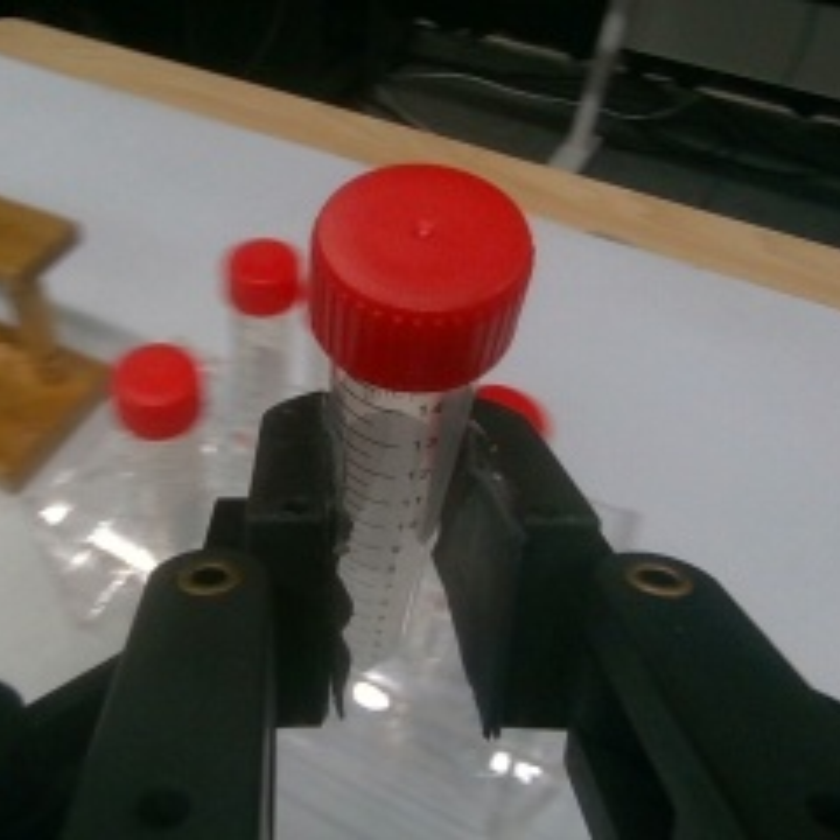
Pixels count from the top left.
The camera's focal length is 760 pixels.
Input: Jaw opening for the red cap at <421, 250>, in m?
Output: 0.017 metres
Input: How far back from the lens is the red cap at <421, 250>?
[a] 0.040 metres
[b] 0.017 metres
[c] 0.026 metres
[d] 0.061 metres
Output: [d] 0.061 metres
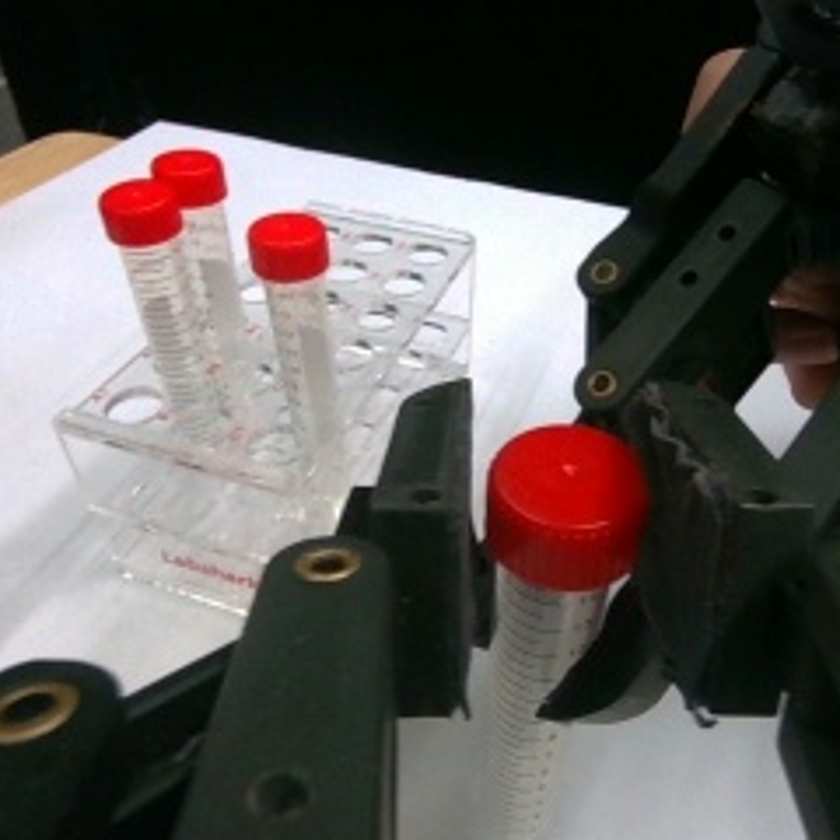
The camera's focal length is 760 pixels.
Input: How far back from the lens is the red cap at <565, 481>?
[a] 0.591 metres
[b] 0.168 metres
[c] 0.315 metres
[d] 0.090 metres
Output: [d] 0.090 metres
